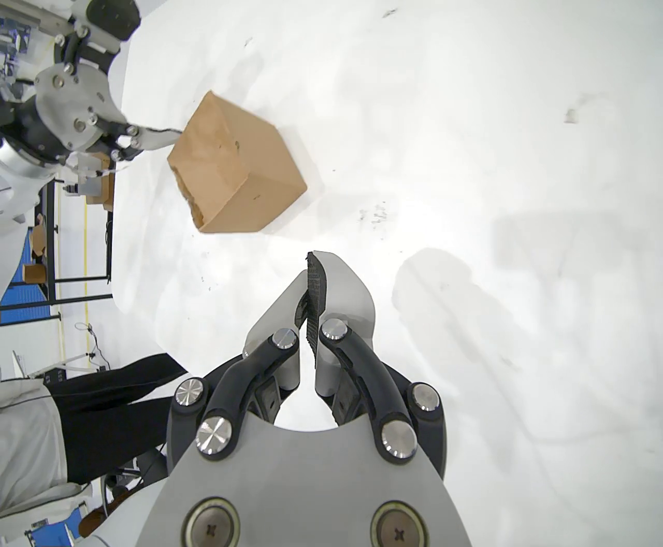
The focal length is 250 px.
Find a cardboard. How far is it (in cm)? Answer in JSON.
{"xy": [235, 171], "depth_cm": 19.1}
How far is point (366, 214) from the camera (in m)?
0.21
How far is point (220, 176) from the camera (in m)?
0.20
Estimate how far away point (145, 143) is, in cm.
22.4
